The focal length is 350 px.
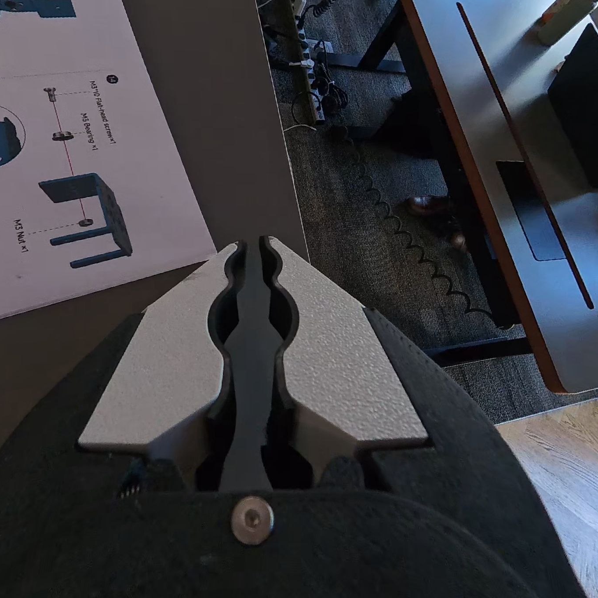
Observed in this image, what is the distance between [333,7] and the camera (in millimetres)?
1824

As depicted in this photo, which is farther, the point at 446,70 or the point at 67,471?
the point at 446,70

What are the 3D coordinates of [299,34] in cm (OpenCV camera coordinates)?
(-0.5, -122.0, 154.5)

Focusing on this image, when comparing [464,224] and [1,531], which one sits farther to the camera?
[464,224]

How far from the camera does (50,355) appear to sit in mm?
118

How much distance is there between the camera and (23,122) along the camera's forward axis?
5.18 inches

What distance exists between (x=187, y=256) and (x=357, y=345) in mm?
90

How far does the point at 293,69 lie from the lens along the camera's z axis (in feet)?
5.21

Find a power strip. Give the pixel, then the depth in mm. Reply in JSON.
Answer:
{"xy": [302, 52], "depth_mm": 1536}

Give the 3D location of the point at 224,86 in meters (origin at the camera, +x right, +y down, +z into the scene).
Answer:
(-0.040, -0.113, 0.175)

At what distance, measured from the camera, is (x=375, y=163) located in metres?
1.63

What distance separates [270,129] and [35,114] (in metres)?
0.11

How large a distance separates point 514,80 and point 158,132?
3.905ft

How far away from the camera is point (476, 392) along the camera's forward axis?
152.0 cm

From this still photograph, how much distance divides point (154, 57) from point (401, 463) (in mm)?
200

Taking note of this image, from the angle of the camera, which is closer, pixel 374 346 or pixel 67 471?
pixel 67 471

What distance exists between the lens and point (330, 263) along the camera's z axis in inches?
54.99

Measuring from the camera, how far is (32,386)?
11.4cm
